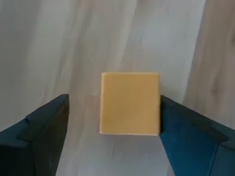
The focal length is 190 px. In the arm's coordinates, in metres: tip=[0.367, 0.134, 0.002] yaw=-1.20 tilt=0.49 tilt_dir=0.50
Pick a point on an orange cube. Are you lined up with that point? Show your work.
Orange cube: pixel (130, 103)
Going straight down, the gripper lands at: (114, 104)
Gap right in the picture ≈ 0.007 m
Gap up in the picture ≈ 0.001 m
Picture right, in the arm's axes = (cos(yaw), sin(yaw)) = (cos(-1.20), sin(-1.20)) = (0.362, -0.932)
Picture up, in the arm's axes = (-sin(yaw), cos(yaw)) = (0.932, 0.362)
Move = gap right × picture right + gap up × picture up = 0.007 × (0.362, -0.932) + 0.001 × (0.932, 0.362) = (0.003, -0.006) m
New position = tip + move = (0.367, 0.134) + (0.003, -0.006) = (0.370, 0.128) m
Length of the move = √(0.003² + (-0.006)²) = 0.007 m
Lined up (within 0.02 m)? 0.007 < 0.02, so yes
